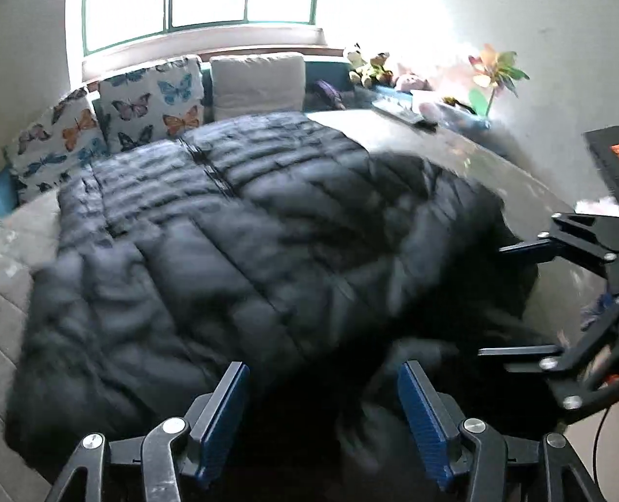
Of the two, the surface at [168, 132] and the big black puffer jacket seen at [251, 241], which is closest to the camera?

the big black puffer jacket seen at [251, 241]

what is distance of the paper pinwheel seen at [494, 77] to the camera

1.10 metres

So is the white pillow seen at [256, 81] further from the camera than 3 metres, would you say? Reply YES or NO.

NO

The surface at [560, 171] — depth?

1.18 metres

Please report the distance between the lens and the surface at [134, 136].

1.43 metres

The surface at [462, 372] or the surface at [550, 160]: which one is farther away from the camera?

the surface at [550, 160]

